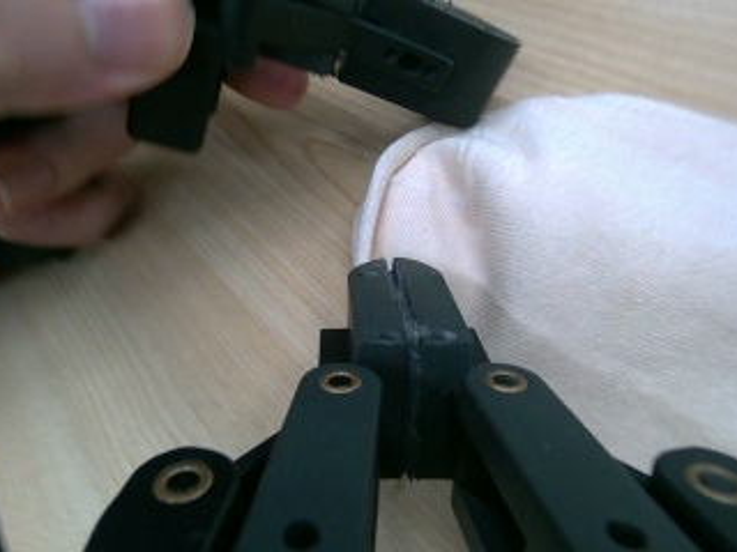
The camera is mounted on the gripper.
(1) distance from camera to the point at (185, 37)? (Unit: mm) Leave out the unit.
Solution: 81
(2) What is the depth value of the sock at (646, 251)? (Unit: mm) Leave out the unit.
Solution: 98
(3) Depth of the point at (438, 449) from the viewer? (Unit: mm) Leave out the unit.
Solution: 78
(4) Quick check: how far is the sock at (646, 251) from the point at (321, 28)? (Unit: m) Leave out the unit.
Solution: 0.078
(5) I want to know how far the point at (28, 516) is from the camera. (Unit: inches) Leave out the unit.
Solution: 4.5
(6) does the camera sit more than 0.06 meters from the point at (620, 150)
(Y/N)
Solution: Y
